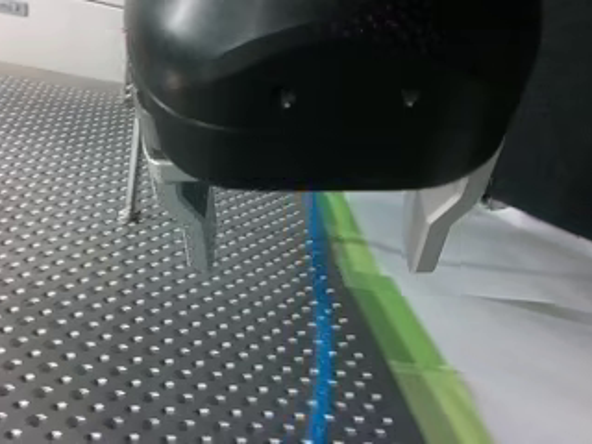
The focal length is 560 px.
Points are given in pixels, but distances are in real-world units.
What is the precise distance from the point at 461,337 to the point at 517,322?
0.08 meters

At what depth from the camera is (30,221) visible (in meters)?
0.46

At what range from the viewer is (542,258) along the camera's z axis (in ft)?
2.30

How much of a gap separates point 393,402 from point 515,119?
586 millimetres

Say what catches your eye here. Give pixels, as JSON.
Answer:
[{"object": "cable", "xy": [320, 315]}]

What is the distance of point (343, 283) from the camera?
0.50 m

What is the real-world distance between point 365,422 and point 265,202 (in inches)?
11.82

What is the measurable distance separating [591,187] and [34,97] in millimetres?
742

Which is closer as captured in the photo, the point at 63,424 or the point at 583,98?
the point at 63,424

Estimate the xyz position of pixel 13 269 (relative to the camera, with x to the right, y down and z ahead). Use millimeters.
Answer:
(-207, 35, 404)

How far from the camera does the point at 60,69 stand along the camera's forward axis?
47.52 inches

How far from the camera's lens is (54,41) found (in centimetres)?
118.2

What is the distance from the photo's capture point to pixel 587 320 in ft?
1.88

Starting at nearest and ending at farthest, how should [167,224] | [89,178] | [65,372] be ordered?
[65,372]
[167,224]
[89,178]

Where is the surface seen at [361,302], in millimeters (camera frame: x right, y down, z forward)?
(56, 69, 484)

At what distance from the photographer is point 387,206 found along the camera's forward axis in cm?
70.3

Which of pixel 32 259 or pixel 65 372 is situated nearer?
pixel 65 372

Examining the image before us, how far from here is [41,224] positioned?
0.46 metres
